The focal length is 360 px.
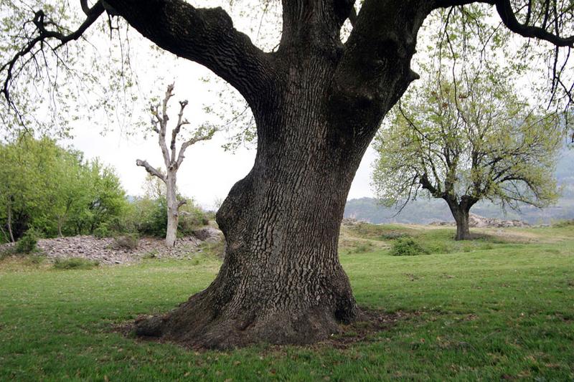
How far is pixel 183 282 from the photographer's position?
577 inches

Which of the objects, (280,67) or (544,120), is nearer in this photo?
(280,67)

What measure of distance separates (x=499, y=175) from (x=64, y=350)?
1257 inches

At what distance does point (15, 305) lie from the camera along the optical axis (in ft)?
32.2

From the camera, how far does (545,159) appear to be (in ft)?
94.7

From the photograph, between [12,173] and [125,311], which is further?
[12,173]

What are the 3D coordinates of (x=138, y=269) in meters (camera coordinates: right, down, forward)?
(-8.89, 4.69, 21.39)

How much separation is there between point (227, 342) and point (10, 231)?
3321 centimetres

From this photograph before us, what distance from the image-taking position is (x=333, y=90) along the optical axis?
6.01m

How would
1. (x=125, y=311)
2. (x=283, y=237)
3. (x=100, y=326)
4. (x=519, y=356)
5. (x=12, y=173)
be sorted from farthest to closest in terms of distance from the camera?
(x=12, y=173) → (x=125, y=311) → (x=100, y=326) → (x=283, y=237) → (x=519, y=356)

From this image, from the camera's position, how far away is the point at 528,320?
6.05 m

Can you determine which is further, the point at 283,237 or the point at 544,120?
the point at 544,120

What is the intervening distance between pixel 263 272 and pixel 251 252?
0.40 m

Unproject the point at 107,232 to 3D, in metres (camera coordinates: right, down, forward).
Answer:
(-14.58, 3.38, 28.94)

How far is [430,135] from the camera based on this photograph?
998 cm

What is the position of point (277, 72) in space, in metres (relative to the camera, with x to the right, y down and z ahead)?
(-0.16, -2.01, 6.01)

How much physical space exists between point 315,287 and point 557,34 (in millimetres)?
7165

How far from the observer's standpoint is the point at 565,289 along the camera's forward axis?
898 cm

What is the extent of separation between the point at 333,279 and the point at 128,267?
1956cm

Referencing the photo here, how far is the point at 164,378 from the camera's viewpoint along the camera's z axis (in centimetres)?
426

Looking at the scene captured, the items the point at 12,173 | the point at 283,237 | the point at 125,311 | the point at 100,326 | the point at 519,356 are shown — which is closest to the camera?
the point at 519,356

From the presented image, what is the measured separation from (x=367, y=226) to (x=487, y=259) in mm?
22227

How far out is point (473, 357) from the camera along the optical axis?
445 cm
